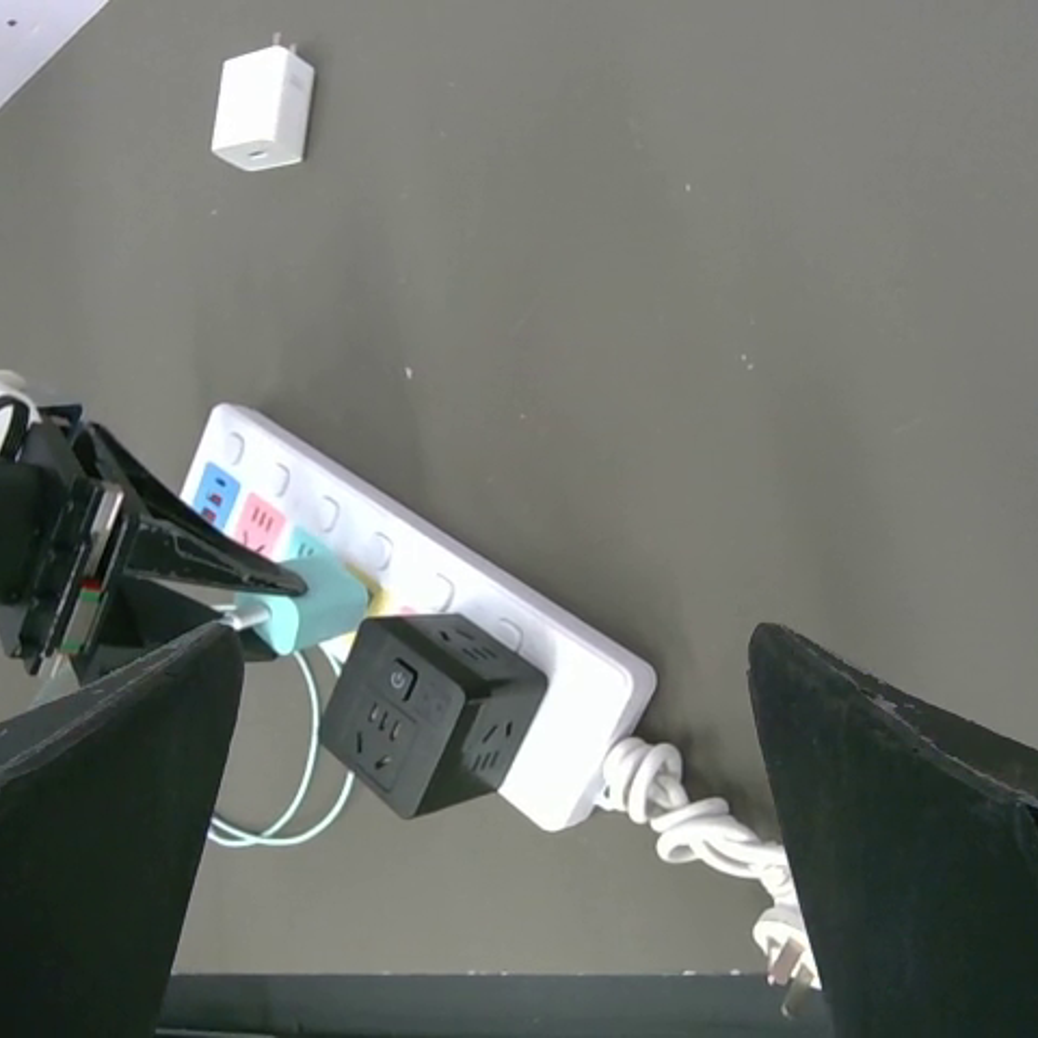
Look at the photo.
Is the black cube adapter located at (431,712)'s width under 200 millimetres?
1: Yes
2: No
1
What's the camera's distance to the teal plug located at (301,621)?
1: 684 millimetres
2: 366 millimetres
2
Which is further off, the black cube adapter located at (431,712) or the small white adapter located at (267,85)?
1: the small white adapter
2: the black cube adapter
1
